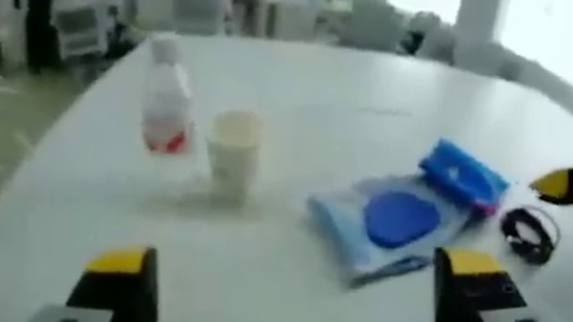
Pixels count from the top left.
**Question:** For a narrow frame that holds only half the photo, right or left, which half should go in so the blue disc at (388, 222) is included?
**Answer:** right

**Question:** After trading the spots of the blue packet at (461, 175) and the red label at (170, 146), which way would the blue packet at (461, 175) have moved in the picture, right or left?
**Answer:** left

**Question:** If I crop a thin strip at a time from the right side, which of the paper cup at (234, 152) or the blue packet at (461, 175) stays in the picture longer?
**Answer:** the paper cup

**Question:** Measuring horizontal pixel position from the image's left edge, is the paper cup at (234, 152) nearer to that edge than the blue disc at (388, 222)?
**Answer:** yes

